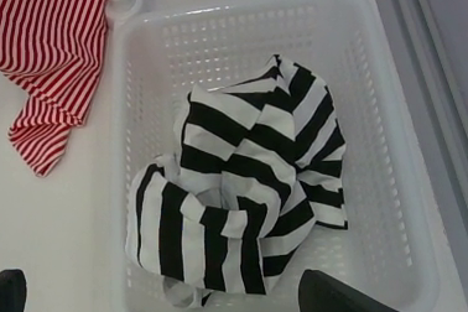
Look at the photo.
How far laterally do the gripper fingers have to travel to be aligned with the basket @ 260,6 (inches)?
Right: 4.0 in
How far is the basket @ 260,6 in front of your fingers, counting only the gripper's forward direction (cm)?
Around 41.2 cm
